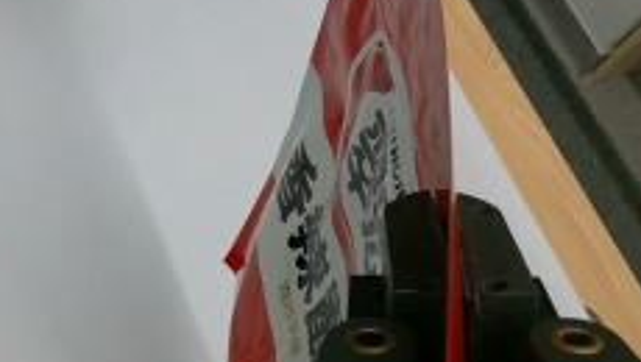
Could you tell me how far apart the thin red bag at column 388, row 96 and the point at column 360, row 246 really are? Measure in inches.
1.5 in

What's the length of the vector from the point at column 550, row 62 to the point at column 157, row 210? Measure in inches.
54.1 in

what is the distance from camera to the point at column 639, row 84 minus the distance to the thin red bag at column 388, row 96
Measure in inches.
57.7 in

Who is nearer to the camera, the point at column 360, row 246 or the point at column 157, row 210?
the point at column 360, row 246

What distance separates the point at column 461, row 109 from the point at column 352, row 182? Measure in inches.
14.6 in

